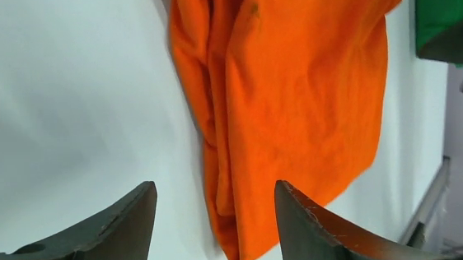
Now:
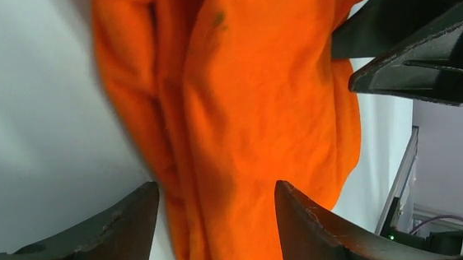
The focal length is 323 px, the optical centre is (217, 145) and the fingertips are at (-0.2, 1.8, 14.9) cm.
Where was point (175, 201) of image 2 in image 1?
[210, 147]
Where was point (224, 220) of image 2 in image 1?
[246, 167]
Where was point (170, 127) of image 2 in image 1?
[214, 87]
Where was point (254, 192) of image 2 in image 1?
[272, 153]
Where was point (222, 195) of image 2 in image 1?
[246, 146]
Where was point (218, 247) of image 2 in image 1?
[239, 188]
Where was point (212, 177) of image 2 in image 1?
[240, 131]
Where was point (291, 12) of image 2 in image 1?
[312, 18]
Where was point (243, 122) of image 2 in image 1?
[267, 94]
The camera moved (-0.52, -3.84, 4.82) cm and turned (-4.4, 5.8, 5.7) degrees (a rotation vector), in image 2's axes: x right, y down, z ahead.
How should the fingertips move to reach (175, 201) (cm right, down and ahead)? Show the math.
In image 1: (210, 147)
Lens distortion: small
With the camera's turn undone = (210, 147) rotated by (4.4, -5.8, -5.7) degrees = (176, 124)
Shift in y = 124 − 201 = -77 px
Pixels from centre = 124 − 145 = -21 px
Depth = (focal length × move down − pixels from centre × move ahead) / shift = (323 × (-3.84) − (-21) × 4.82) / (-77) = (-1240.32 − (-101.22)) / (-77) = -1139.1 / (-77) = 14.8 cm
Right of the camera = (x − centre x) × depth / focal length = (175 − 217) × 14.8 / 323 = -1.9 cm
Down from the camera = (y − centre y) × depth / focal length = (201 − 145) × 14.8 / 323 = 2.6 cm
Offset = (right, down, depth) − fingertips = (-1.9, 2.6, 14.8) − (-0.2, 1.8, 14.9) = (-1.7, 0.8, -0.1) cm
Between the fingers? yes
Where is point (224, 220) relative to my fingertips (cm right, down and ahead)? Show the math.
In image 1: (246, 167)
Lens distortion: small
With the camera's turn undone = (246, 167) rotated by (4.4, -5.8, -5.7) degrees = (214, 141)
Shift in y = 141 − 220 = -79 px
Pixels from centre = 141 − 145 = -4 px
Depth = (focal length × move down − pixels from centre × move ahead) / shift = (323 × (-3.84) − (-4) × 4.82) / (-79) = (-1240.32 − (-19.28)) / (-79) = -1221.04 / (-79) = 15.5 cm
Right of the camera = (x − centre x) × depth / focal length = (224 − 217) × 15.5 / 323 = 0.3 cm
Down from the camera = (y − centre y) × depth / focal length = (220 − 145) × 15.5 / 323 = 3.6 cm
Offset = (right, down, depth) − fingertips = (0.3, 3.6, 15.5) − (-0.2, 1.8, 14.9) = (0.5, 1.8, 0.6) cm
Between the fingers? maybe
